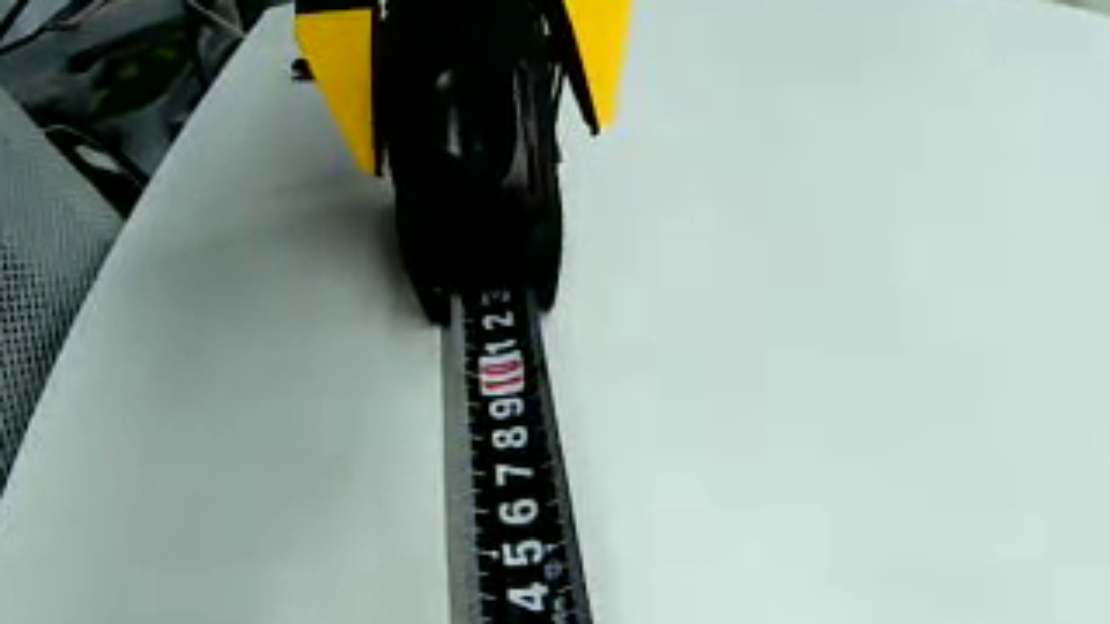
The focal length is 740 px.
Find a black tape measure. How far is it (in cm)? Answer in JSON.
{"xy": [518, 559], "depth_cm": 14.4}
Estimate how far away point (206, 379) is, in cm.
20.0
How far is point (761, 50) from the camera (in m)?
0.330
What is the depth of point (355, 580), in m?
0.156
